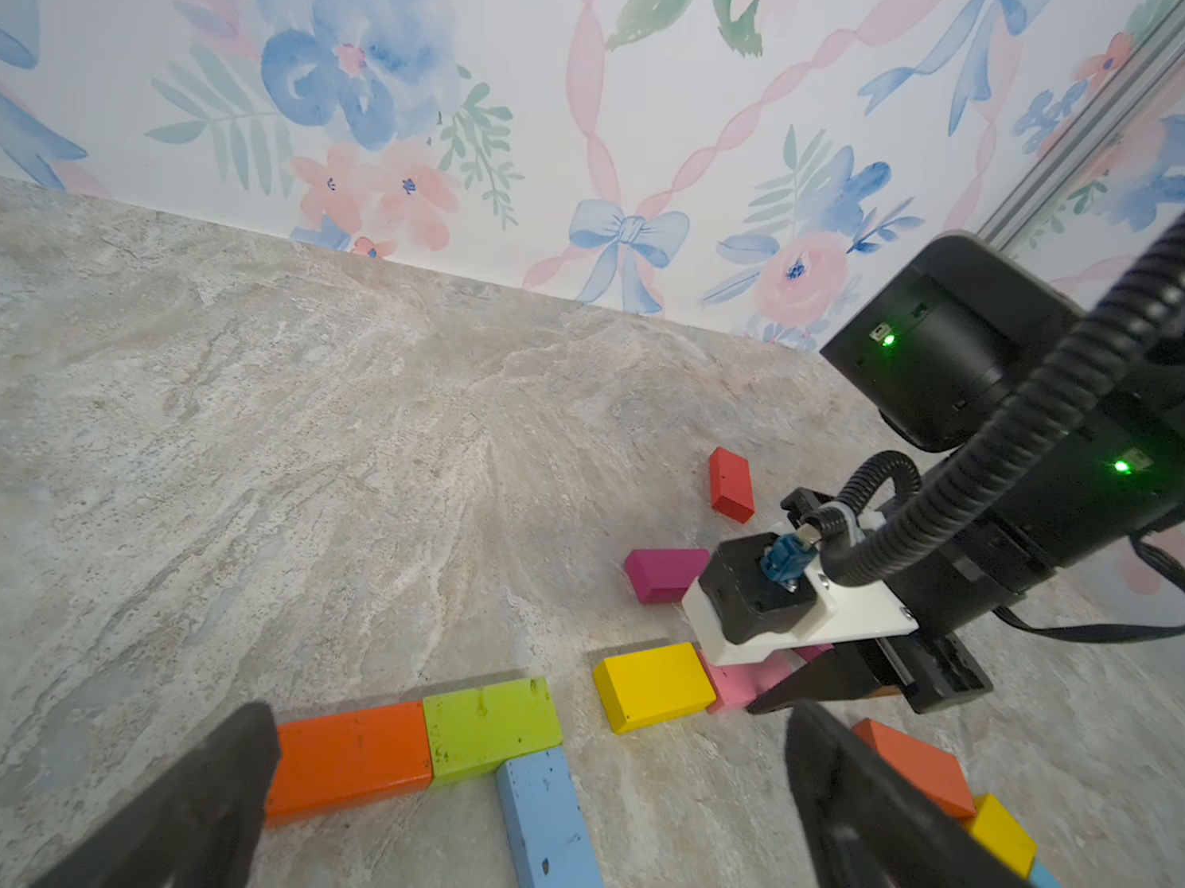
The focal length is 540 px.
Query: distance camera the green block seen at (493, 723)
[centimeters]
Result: 22.8cm
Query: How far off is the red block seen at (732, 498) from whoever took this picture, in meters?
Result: 0.397m
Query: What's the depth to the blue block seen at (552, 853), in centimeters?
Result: 20.3cm
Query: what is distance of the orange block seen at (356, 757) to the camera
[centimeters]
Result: 20.2cm
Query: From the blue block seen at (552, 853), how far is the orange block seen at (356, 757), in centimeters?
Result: 8.2cm
